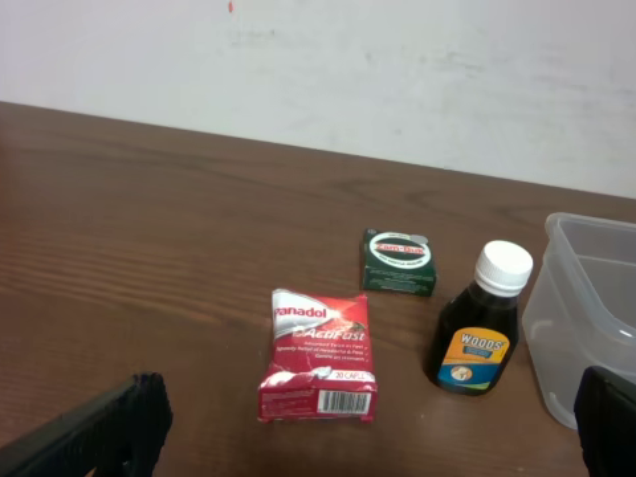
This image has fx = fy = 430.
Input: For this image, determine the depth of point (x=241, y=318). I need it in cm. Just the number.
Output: 33.7
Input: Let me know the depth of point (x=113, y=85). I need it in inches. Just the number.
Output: 24.2
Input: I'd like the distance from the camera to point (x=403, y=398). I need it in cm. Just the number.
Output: 28.4
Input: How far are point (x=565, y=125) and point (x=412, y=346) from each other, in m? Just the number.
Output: 0.404
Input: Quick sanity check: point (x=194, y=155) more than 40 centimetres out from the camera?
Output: Yes.
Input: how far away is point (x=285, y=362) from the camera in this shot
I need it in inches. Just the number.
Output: 10.0
